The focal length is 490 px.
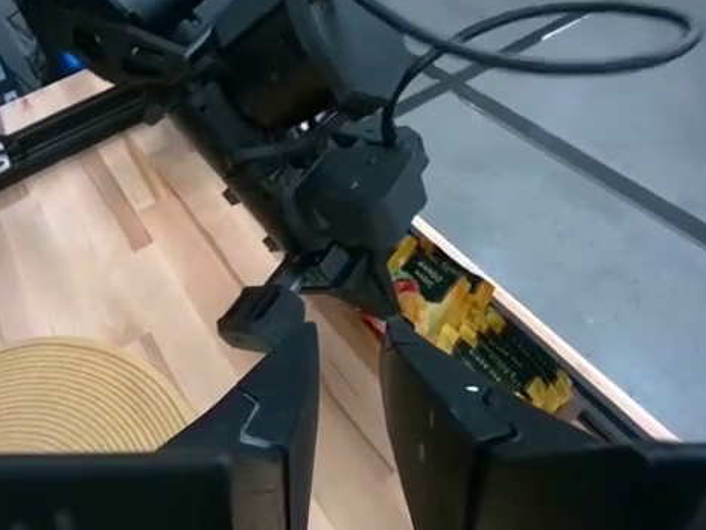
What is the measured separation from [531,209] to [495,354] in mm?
1378

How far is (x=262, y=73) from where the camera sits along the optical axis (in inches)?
8.80

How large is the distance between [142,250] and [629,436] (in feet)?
1.447

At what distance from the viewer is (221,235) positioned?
0.491m

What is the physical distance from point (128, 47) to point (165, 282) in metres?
0.278

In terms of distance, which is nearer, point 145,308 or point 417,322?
point 417,322

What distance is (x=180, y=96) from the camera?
249 mm

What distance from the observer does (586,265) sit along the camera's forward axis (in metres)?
1.455

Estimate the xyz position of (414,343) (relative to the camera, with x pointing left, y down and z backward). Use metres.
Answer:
(-0.011, 0.015, -0.094)

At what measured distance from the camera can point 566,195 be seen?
162.2cm

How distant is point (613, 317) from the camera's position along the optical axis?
134.7 cm

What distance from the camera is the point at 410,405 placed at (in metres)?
0.086

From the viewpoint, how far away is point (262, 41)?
0.216 m

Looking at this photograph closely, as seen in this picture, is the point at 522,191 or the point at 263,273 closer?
the point at 263,273

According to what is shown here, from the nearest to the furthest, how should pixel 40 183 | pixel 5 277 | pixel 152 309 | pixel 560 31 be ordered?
1. pixel 152 309
2. pixel 5 277
3. pixel 40 183
4. pixel 560 31

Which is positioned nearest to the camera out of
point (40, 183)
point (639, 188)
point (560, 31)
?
point (40, 183)

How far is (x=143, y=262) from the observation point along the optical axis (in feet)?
1.565

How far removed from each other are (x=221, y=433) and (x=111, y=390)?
0.390 meters

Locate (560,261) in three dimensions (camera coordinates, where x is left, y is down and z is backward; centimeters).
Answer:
(-59.1, -1.1, -147.0)

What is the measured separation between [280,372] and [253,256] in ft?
1.323

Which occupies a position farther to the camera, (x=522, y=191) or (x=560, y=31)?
(x=560, y=31)

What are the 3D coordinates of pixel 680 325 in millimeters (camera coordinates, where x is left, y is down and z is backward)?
(-832, 153, -1326)

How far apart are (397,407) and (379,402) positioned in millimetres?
299
